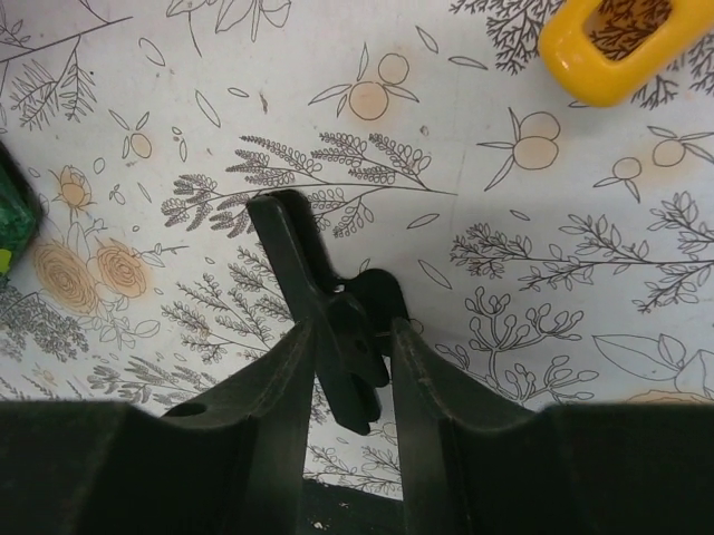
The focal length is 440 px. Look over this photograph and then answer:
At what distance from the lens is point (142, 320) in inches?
8.15

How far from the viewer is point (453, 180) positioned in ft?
0.415

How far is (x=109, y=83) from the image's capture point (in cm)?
15.1

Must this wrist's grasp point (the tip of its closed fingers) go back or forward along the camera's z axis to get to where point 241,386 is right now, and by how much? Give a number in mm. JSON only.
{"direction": "back", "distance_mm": 61}

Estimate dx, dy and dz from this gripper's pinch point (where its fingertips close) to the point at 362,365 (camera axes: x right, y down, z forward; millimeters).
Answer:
(3, 14, 8)

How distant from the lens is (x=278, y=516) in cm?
8.9

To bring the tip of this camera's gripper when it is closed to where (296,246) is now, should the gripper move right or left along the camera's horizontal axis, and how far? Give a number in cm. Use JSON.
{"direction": "left", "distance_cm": 1.9}

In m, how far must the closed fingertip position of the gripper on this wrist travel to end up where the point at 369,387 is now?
0.032

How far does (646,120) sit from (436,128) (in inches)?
1.99

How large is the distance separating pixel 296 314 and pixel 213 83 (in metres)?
0.083

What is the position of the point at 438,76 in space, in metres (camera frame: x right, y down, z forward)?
(0.022, -0.052, 0.115)

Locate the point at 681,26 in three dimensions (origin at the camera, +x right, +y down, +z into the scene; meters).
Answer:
(0.056, -0.042, 0.075)

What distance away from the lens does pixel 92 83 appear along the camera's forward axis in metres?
0.154

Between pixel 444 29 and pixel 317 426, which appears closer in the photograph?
pixel 444 29

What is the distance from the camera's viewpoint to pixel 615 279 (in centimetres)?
12.4

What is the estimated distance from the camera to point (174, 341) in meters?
0.206

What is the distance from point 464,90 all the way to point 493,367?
91mm

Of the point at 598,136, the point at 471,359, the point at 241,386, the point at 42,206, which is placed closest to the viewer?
the point at 241,386

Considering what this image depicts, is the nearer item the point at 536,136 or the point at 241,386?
the point at 241,386

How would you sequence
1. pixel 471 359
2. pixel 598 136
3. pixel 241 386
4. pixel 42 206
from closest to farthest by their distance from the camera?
pixel 241 386
pixel 598 136
pixel 471 359
pixel 42 206

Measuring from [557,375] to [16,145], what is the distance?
0.230 m

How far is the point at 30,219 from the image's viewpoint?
188 mm

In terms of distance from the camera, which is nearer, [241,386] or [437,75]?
[241,386]

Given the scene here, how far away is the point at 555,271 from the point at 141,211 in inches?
6.05

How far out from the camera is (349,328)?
0.151 meters

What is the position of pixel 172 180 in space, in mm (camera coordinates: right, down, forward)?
(-68, -34, 161)

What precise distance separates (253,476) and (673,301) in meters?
0.119
